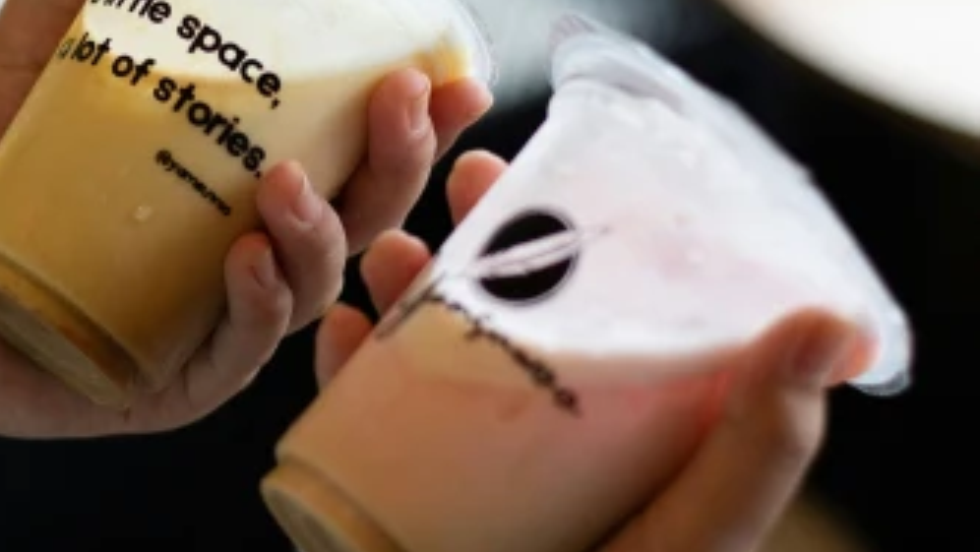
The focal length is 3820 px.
the cup lid at pixel (760, 163) length estimate - 9.4cm.
distance from the iced coffee drink at pixel (193, 107) to the iced coffee cup at pixel (565, 346) - 9.3cm.
